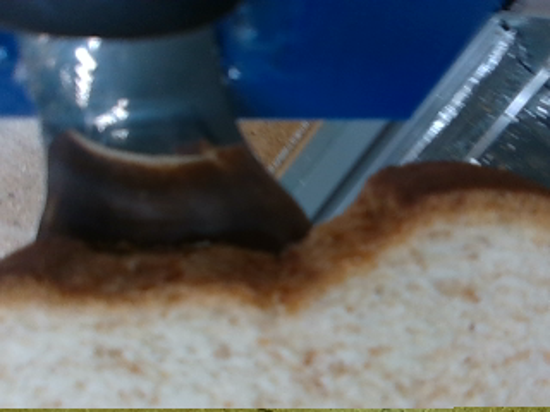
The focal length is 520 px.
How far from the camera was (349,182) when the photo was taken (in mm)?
229

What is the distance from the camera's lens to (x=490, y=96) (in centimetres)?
22.5

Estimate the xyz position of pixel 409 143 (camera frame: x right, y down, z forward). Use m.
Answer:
(0.053, -0.025, 0.221)

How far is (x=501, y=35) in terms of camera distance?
0.21 metres

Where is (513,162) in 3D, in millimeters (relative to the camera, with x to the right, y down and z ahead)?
(109, -20, 250)

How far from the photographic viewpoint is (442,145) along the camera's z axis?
0.23m

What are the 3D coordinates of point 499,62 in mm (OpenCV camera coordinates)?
(88, -58, 216)

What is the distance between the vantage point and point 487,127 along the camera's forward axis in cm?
23.5

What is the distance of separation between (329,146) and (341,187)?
20mm

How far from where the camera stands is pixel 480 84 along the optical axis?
218mm

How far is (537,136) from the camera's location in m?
0.25

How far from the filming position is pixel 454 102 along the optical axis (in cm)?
21.8

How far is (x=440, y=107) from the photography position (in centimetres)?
21.8
